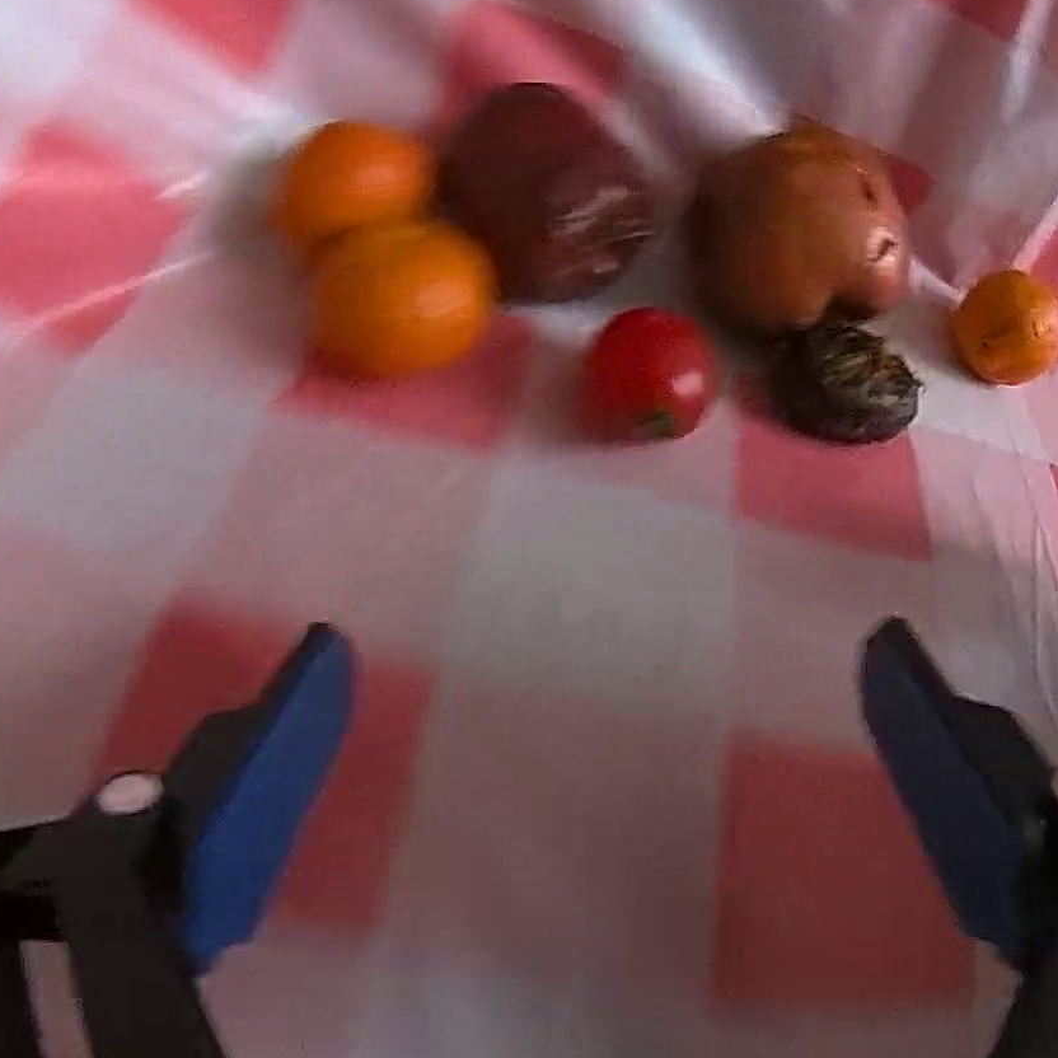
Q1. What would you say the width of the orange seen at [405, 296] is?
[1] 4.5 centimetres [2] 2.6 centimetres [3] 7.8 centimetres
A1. 1

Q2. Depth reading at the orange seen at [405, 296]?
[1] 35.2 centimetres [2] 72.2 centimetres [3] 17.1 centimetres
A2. 3

